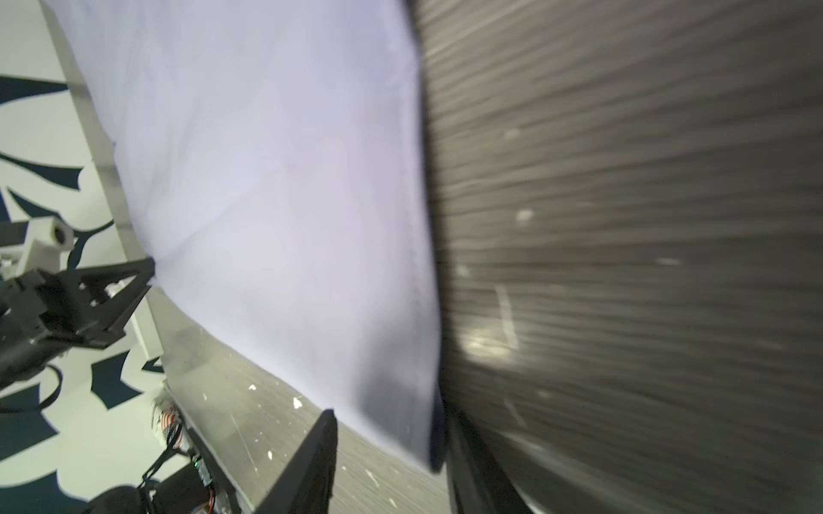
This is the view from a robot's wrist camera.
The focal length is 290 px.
horizontal and vertical TCP correction for the skirt near (276, 177) - left: 4cm, up: 7cm
